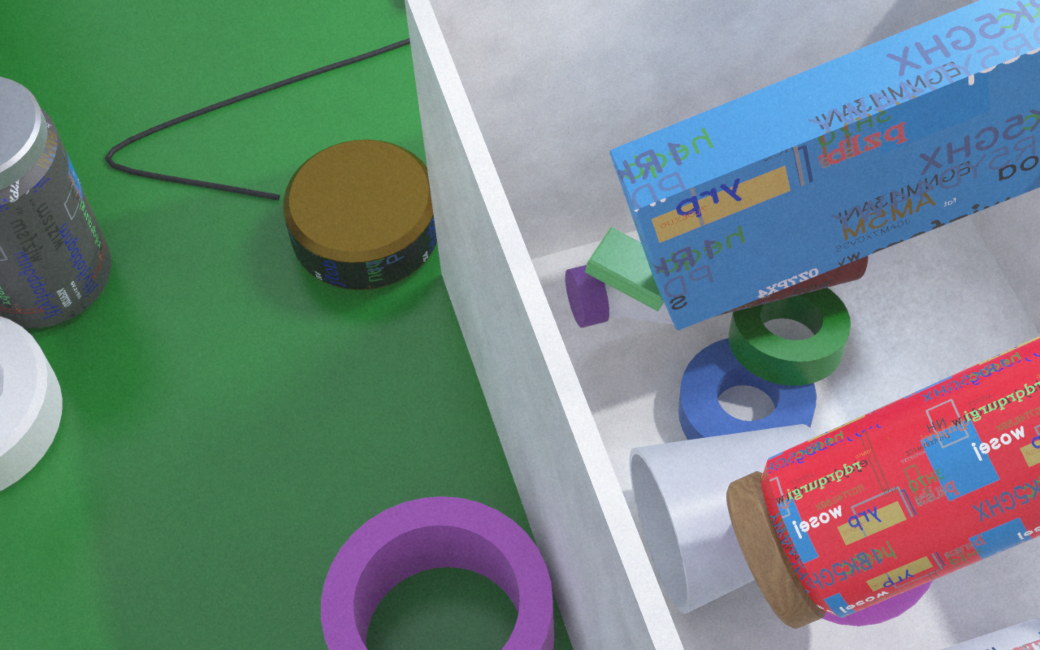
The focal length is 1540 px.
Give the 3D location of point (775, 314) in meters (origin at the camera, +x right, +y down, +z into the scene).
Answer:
(0.134, -0.006, 0.808)

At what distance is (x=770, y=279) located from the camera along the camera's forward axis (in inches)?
27.52

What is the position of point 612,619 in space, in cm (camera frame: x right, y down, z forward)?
(3.5, 11.2, 58.3)

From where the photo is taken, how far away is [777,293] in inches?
30.21

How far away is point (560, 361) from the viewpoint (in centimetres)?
56.6

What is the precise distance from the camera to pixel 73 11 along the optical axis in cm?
97.7

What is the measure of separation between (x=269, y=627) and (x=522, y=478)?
14.3cm

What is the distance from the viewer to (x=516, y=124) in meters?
0.758

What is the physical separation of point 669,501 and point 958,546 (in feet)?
0.505

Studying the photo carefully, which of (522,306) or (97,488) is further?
(97,488)

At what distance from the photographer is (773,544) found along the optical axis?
57.7 cm

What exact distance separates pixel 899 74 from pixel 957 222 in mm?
242

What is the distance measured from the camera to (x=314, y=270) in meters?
0.847

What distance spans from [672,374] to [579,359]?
5.0cm

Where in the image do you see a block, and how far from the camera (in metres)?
[625, 268], 0.732 metres

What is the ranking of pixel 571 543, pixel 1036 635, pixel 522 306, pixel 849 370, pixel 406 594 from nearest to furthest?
pixel 522 306 < pixel 571 543 < pixel 1036 635 < pixel 406 594 < pixel 849 370

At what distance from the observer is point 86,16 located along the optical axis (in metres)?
0.974

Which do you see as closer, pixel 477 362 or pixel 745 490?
pixel 745 490
